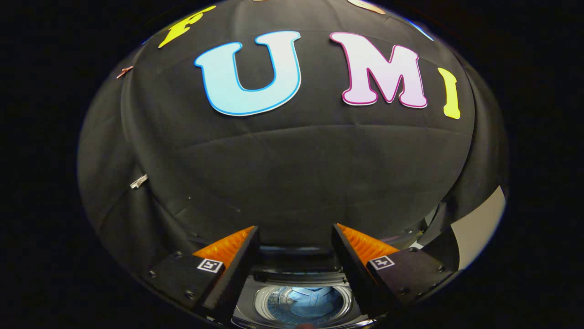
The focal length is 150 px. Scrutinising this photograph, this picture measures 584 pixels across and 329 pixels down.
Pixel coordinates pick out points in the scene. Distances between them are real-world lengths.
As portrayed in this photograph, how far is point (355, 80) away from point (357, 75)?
0.064 ft

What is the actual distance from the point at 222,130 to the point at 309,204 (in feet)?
1.526

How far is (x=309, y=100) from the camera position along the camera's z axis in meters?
0.382

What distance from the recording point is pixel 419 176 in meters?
0.516

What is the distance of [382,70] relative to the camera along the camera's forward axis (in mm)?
298

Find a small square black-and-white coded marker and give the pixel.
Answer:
(209, 265)

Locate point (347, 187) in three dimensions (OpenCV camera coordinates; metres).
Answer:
(0.201, 0.090, 0.544)

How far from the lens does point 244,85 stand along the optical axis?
35.3 centimetres

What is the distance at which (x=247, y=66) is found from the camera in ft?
1.034

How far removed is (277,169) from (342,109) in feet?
1.019

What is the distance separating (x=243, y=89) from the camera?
35.9 centimetres

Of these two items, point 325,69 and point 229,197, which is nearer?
point 325,69

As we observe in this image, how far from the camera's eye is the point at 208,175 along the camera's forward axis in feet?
1.748

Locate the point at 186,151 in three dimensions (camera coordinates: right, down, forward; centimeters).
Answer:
(-44.4, -7.0, 47.1)

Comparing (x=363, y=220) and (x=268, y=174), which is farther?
(x=363, y=220)

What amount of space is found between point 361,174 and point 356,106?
28.5cm

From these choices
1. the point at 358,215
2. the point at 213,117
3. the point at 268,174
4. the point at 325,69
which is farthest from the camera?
the point at 358,215

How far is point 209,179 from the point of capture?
0.545 metres
